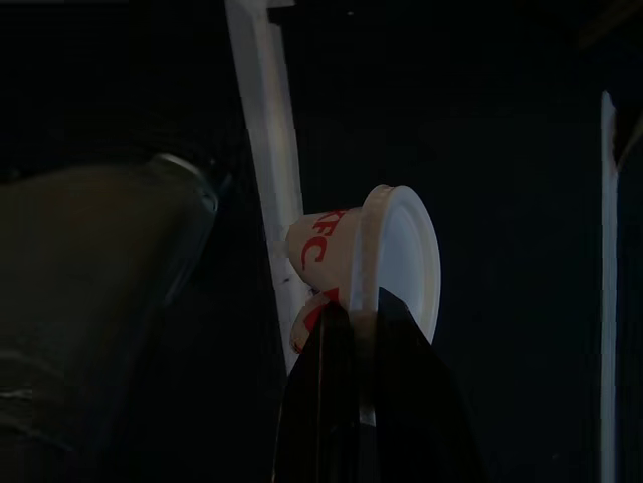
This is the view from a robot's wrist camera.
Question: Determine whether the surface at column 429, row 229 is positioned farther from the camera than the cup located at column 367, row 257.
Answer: Yes

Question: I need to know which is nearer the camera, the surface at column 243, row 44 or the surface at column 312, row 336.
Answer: The surface at column 312, row 336

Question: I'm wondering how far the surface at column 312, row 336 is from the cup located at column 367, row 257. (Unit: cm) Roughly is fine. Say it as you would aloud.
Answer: Two centimetres

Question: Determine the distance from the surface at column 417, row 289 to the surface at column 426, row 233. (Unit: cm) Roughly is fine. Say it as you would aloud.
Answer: Two centimetres

